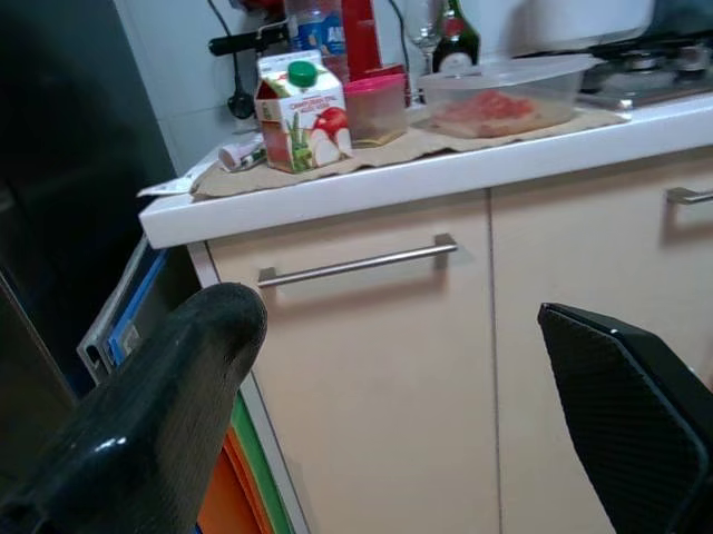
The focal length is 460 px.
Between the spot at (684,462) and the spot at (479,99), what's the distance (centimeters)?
I get 42.6 cm.

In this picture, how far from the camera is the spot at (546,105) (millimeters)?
Around 442 mm.

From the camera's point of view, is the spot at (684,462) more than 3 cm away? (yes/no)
yes

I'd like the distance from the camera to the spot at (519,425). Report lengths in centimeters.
The camera is 59.1 cm from the spot at (519,425).

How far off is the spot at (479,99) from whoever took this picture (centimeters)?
I'd estimate 43.6 cm.

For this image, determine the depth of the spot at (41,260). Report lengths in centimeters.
Maybe 46.2 cm.

